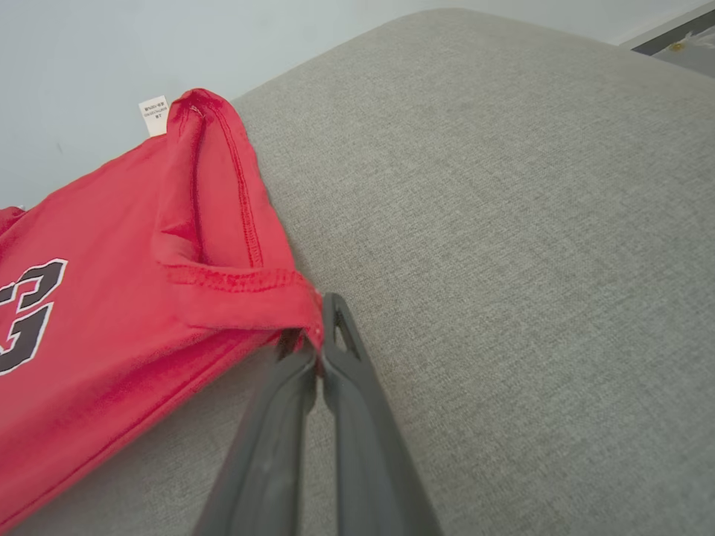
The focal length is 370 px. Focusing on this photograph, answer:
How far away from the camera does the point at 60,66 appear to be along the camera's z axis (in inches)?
17.53

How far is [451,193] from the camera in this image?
0.620 ft

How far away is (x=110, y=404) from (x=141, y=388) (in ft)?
0.045

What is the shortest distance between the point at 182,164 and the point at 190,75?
35.9 centimetres

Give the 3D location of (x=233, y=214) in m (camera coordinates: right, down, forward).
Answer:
(-0.071, -0.031, 0.208)

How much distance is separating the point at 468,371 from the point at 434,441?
2.8cm

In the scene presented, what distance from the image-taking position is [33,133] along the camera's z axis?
0.471m

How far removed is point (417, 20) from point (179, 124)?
26.9cm

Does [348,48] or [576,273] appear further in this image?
[348,48]

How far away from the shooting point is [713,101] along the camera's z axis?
0.642 feet

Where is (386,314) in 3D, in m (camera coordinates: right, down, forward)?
(0.012, 0.020, 0.153)

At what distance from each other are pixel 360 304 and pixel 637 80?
8.31 inches

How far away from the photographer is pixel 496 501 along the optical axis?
0.109 metres

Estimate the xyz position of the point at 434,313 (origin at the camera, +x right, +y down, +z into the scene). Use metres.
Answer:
(0.031, 0.019, 0.149)

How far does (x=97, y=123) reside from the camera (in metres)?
0.497

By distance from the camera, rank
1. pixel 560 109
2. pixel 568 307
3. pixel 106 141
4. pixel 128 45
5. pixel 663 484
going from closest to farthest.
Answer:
pixel 663 484
pixel 568 307
pixel 560 109
pixel 128 45
pixel 106 141

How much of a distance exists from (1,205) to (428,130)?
0.632 m

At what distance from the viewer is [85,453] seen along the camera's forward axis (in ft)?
0.405

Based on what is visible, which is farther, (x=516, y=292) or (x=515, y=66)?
(x=515, y=66)

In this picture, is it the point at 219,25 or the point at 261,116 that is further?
the point at 219,25

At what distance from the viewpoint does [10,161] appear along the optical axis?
476 mm

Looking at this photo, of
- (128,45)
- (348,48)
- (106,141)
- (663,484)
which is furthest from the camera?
(106,141)

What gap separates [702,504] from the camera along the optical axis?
10.0cm
